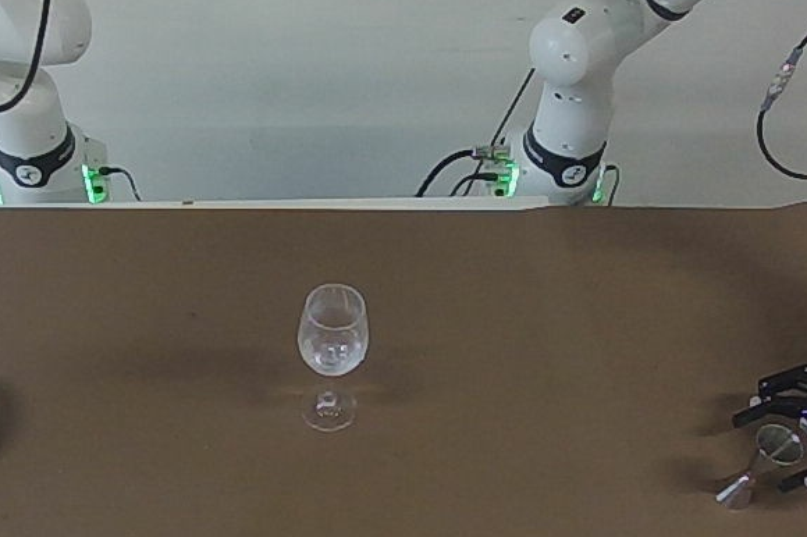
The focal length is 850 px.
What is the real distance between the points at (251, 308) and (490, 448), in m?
0.36
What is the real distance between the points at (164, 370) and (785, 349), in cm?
80.3
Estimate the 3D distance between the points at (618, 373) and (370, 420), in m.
0.32
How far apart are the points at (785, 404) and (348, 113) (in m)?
1.17
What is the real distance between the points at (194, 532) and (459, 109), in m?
1.28
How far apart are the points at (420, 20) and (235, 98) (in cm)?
41.8
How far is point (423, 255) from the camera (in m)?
1.20
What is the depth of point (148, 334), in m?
1.11
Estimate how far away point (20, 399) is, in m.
1.05
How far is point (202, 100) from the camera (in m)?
1.83
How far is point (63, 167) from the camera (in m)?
1.30
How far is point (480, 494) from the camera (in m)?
0.98
